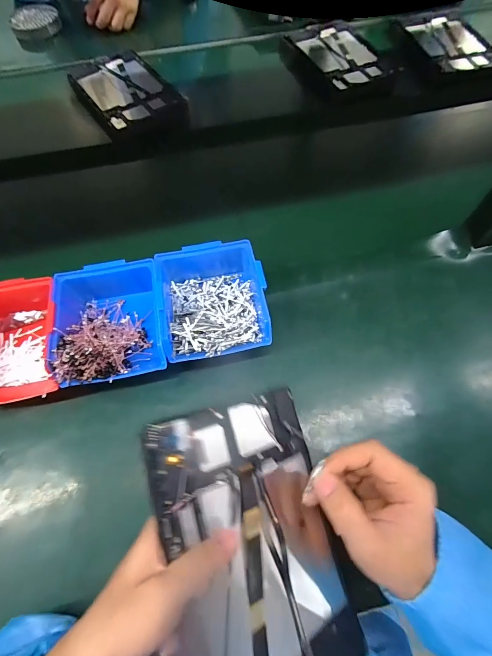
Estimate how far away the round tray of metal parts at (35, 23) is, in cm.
77.9
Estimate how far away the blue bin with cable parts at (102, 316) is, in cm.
39.8
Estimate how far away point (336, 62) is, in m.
0.67
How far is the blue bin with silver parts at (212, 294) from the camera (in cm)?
40.8
